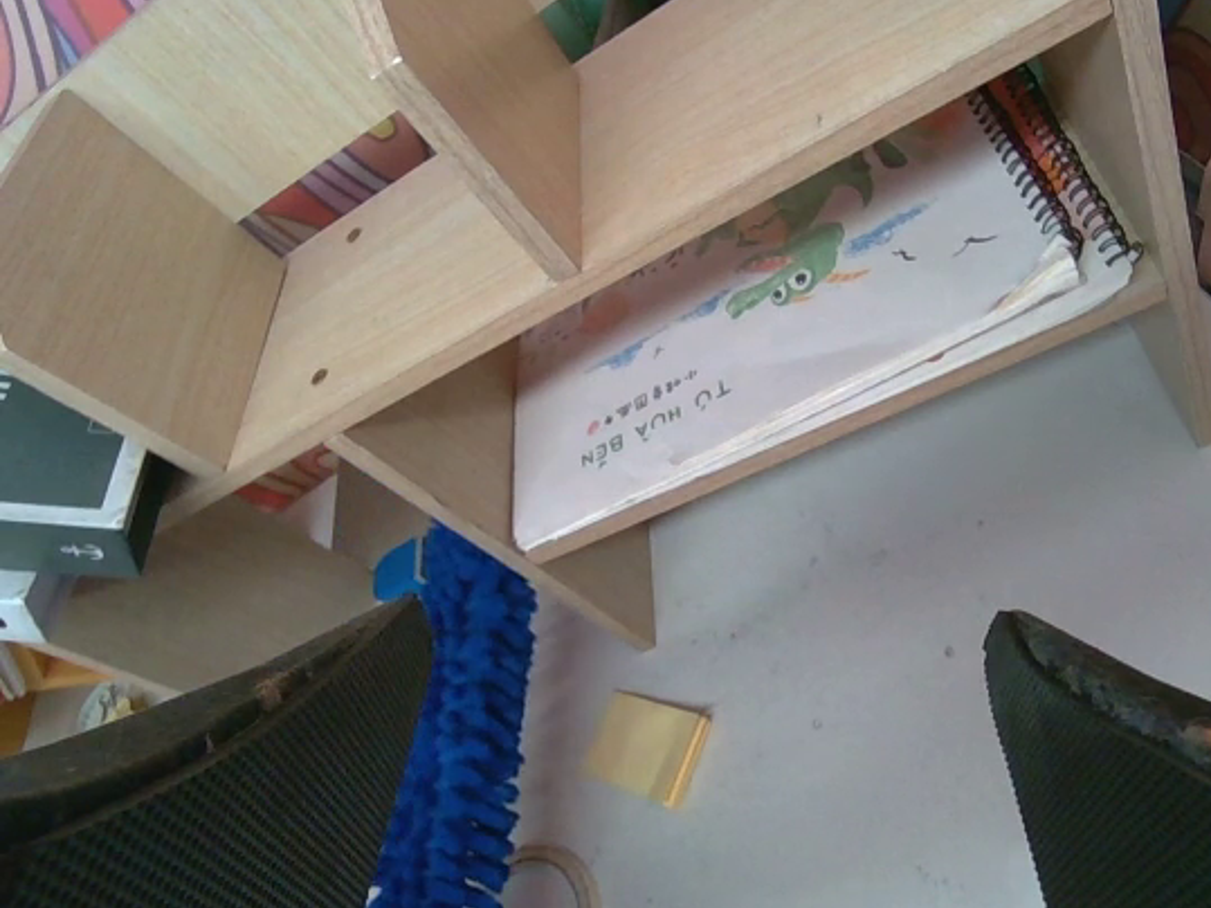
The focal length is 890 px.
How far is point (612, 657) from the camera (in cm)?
55.0
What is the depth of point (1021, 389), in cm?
49.5
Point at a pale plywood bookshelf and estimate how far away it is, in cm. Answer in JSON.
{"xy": [751, 84], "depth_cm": 31.3}
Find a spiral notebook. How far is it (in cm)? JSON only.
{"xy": [960, 232], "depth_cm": 37.7}
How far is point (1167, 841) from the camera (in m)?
0.091
